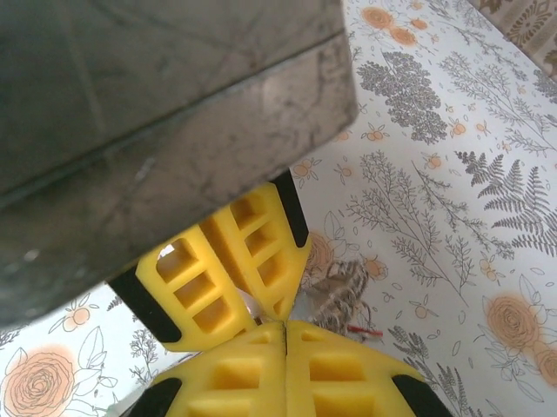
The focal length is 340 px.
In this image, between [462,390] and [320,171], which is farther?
[320,171]

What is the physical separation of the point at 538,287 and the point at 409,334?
130mm

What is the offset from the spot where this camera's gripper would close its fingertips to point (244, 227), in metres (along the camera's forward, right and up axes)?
(0.005, -0.012, 0.030)

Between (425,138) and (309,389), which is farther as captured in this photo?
(425,138)

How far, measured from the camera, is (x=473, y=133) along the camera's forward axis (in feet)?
1.167

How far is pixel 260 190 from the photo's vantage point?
9.8 cm

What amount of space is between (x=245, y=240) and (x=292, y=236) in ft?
0.054

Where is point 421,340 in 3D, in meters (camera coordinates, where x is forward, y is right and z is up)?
(0.253, 0.105, -0.099)

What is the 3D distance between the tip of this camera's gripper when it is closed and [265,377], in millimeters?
30

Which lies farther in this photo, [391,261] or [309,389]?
[391,261]

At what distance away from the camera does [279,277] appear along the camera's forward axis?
0.113m

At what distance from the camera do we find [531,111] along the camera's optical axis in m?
0.385

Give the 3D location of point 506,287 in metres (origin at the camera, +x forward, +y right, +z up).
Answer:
(0.282, 0.189, -0.066)

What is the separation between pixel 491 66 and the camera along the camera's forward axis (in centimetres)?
41.1

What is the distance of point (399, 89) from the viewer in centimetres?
36.9

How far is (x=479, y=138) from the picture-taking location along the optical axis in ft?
1.162

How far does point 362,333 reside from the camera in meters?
0.249

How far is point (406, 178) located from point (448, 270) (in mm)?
90

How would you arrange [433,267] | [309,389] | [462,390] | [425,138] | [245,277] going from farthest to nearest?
[425,138], [433,267], [462,390], [245,277], [309,389]

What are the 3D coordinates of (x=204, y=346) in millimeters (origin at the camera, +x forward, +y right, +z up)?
(103, -23, -42)

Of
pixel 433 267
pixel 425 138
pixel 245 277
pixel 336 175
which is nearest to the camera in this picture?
pixel 245 277

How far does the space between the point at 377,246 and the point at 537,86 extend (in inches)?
12.49

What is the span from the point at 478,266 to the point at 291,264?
0.790 feet

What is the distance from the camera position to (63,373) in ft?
0.695

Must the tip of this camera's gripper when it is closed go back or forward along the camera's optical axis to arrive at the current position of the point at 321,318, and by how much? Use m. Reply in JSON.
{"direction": "forward", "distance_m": 0.157}

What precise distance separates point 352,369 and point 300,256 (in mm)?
49

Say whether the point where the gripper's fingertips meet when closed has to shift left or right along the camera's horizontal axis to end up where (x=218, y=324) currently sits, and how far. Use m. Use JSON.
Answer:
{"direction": "left", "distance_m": 0.021}
